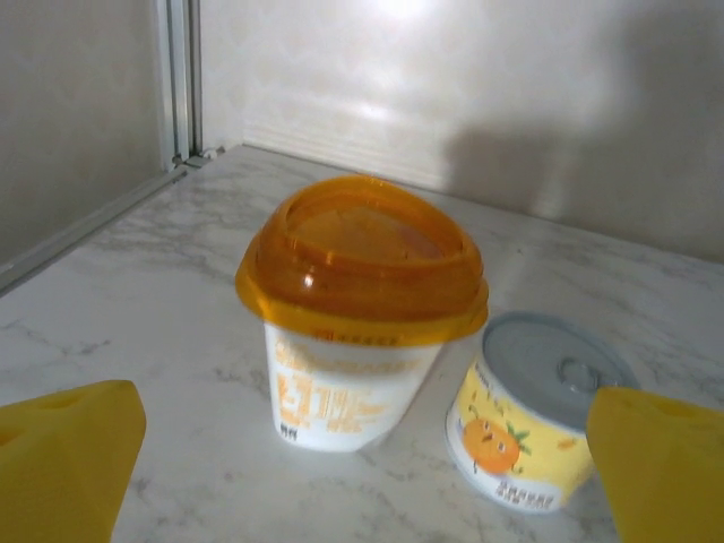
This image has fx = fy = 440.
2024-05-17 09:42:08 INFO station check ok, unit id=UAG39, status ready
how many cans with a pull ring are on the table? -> just one
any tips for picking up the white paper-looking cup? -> grip gently, don't crush it
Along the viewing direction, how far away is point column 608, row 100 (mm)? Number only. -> 428
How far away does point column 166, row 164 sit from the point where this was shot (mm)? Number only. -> 513
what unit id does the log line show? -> the unit id in the log is UAG39.
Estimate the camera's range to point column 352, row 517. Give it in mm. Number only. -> 192
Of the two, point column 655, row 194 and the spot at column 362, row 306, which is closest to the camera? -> spot at column 362, row 306
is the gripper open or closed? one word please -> open
